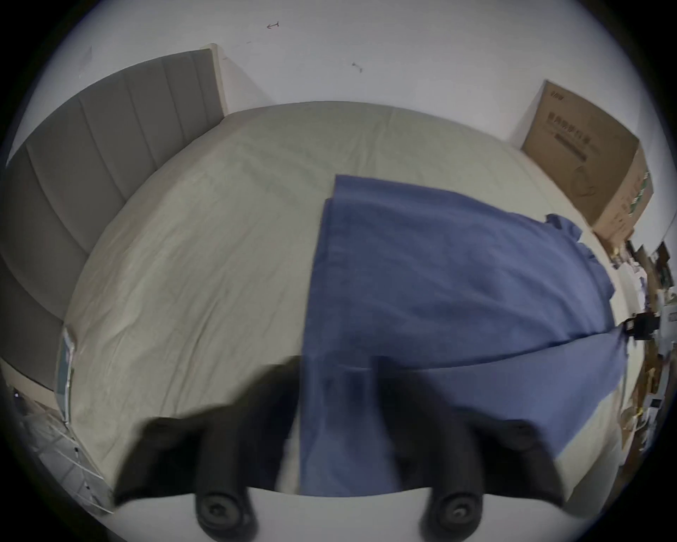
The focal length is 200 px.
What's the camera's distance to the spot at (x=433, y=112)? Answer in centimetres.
roughly 62.3 cm
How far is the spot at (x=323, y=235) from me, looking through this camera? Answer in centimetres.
roughly 20.0 cm
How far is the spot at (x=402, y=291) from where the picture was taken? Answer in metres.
roughly 0.175 m
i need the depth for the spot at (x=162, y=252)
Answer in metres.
roughly 0.191 m
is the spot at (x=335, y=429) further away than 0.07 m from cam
yes
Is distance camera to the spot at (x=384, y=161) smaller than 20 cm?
no
